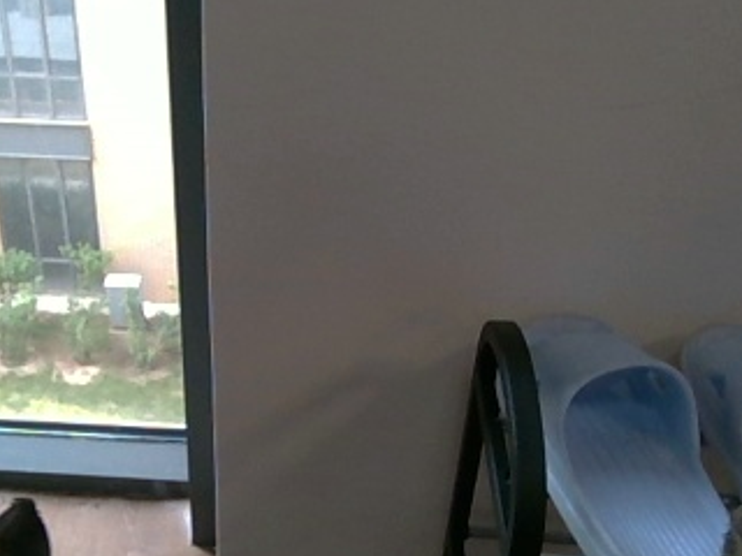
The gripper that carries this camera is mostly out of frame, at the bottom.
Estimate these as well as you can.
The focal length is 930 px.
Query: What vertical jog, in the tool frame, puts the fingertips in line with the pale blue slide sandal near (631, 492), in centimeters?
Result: Shift 22.7 centimeters down.
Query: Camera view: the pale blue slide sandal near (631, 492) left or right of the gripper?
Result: I'm going with right.
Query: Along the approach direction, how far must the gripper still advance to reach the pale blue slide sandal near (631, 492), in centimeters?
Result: 28.2 centimeters or so.
